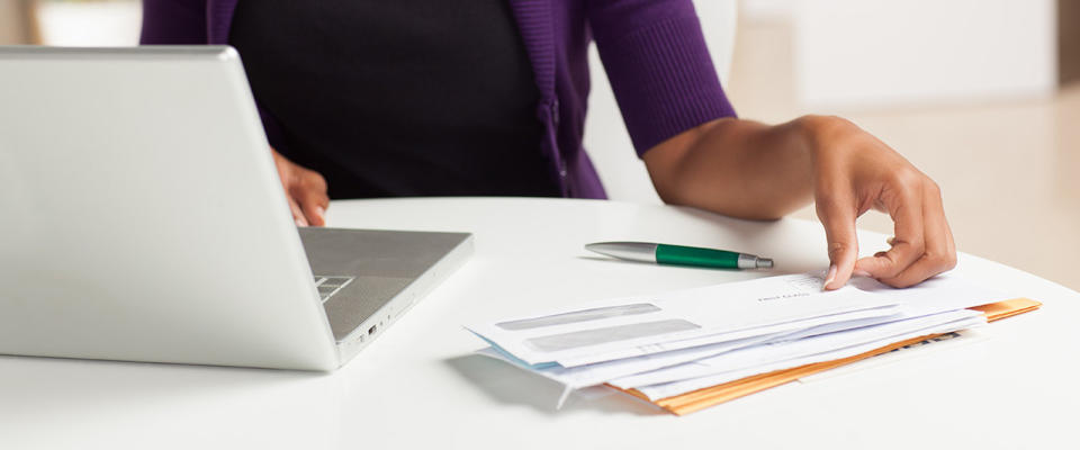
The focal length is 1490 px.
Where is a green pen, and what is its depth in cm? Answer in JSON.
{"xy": [680, 255], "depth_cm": 105.8}
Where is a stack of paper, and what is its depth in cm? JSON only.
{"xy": [729, 333], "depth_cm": 84.5}
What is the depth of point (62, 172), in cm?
76.4
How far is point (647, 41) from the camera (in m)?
1.44
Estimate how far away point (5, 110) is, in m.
0.75
